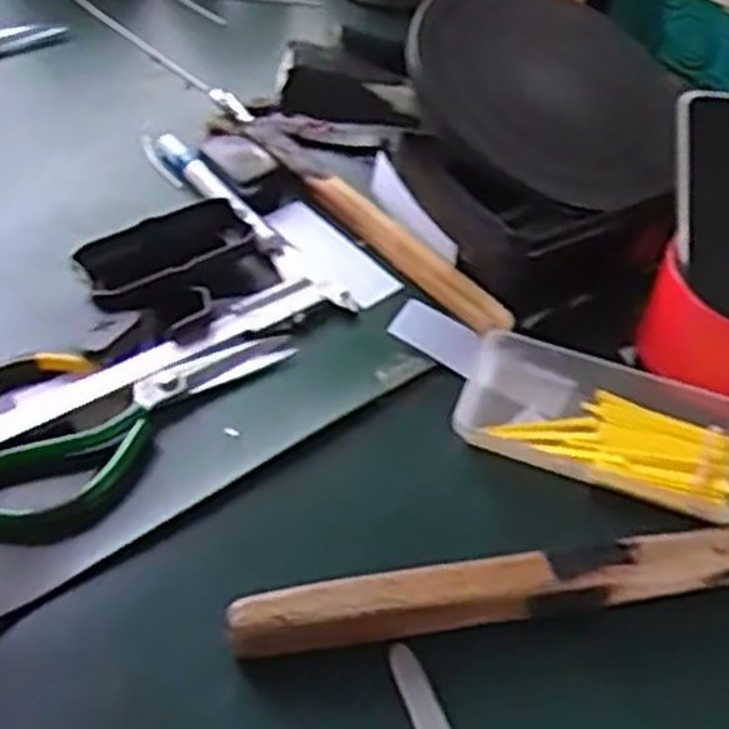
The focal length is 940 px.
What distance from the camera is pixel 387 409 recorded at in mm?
534

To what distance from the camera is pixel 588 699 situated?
0.437m

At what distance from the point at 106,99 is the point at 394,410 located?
40.2cm

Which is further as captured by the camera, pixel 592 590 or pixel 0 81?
pixel 0 81

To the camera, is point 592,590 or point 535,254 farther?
point 535,254

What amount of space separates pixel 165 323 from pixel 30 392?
0.085m

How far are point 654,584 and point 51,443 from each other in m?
0.314

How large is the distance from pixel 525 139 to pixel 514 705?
32.8 cm

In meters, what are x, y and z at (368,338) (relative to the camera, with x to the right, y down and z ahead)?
(0.002, -0.016, 0.569)

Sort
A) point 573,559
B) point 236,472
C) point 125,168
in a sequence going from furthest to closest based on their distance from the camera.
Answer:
1. point 125,168
2. point 236,472
3. point 573,559

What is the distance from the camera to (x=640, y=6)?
2.612ft

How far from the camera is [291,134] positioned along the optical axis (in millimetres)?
709

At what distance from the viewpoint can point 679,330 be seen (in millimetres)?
538

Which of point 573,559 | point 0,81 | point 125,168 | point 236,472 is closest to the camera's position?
point 573,559

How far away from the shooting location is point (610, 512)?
0.501m

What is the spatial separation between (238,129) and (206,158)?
4.3cm

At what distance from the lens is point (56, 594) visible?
1.494 feet

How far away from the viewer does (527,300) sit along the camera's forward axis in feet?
1.905

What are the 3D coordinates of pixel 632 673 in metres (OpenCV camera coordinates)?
(0.123, 0.142, 0.446)

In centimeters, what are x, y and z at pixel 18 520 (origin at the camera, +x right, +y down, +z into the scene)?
(-17.4, 7.8, 47.6)

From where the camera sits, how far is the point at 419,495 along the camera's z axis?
507mm

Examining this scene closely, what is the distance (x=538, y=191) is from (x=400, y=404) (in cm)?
15.6

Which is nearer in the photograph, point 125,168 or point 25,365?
point 25,365
